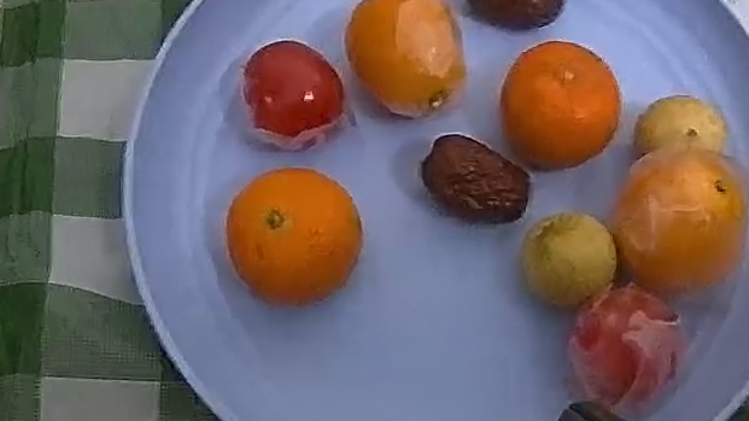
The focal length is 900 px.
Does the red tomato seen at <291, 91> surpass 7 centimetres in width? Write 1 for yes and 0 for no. 0
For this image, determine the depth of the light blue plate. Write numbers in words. Twenty-four centimetres.
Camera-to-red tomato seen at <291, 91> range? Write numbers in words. Twenty-six centimetres.
